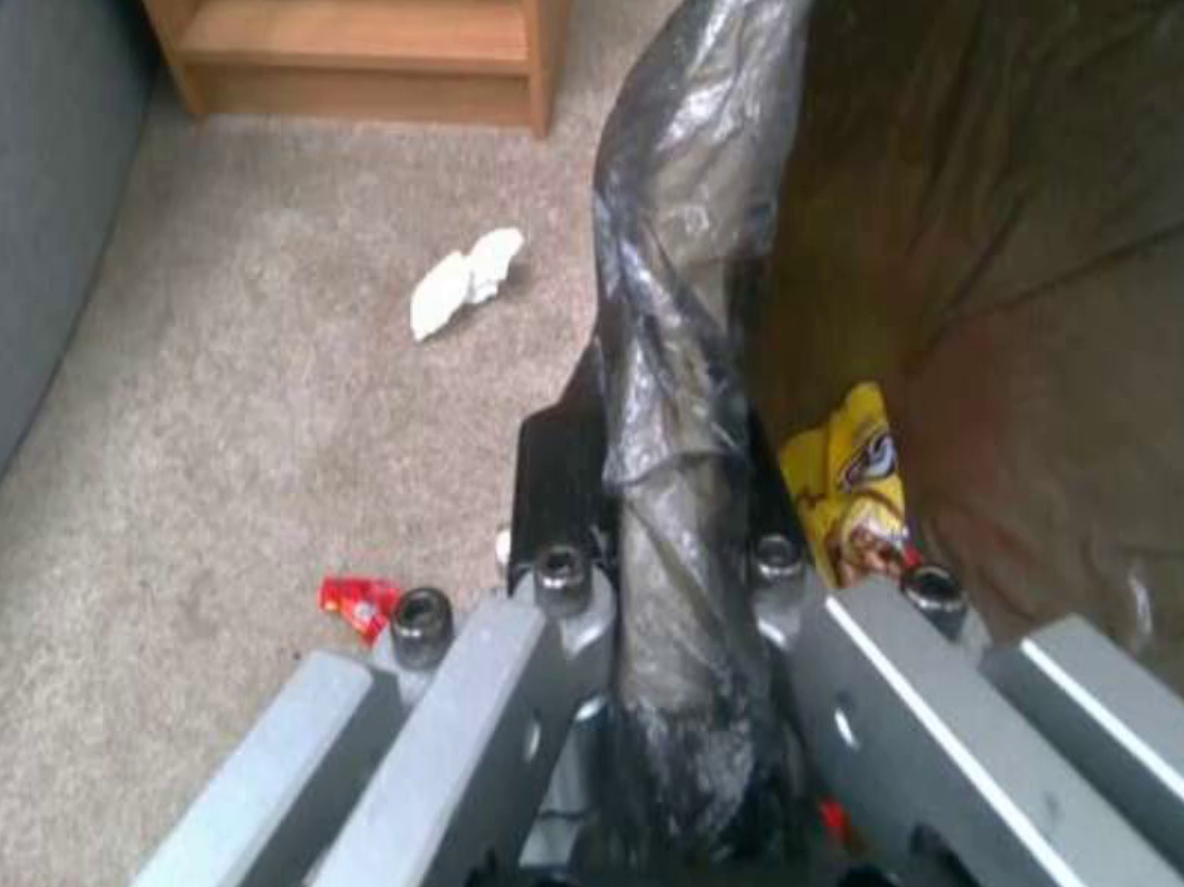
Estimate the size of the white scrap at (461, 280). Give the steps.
Real span ≈ 11.2 cm
Edge pixels: (411, 312), (523, 243)
Span in the image = sqrt((523 - 411)^2 + (312 - 243)^2) = 132 px
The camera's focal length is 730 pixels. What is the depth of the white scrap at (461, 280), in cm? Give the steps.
Distance from the camera = focal length * real span / span in the image = 730 * 11.2 / 132 = 61.9 cm
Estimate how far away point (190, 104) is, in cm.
81.9
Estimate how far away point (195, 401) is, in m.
0.635
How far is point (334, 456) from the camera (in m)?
0.601
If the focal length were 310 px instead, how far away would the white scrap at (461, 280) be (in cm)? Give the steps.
Distance from the camera = focal length * real span / span in the image = 310 * 11.2 / 132 = 26.3 cm
